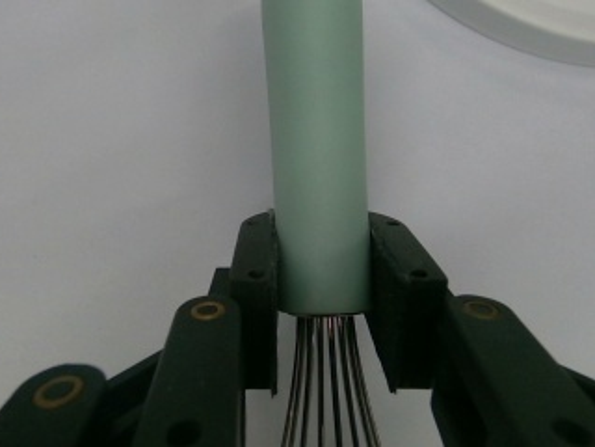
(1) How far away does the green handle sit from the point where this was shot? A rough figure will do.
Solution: Roughly 8 centimetres.
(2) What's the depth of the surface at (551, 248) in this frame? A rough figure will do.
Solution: Roughly 14 centimetres.
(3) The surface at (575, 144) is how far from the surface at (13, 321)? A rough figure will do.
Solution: Roughly 20 centimetres.
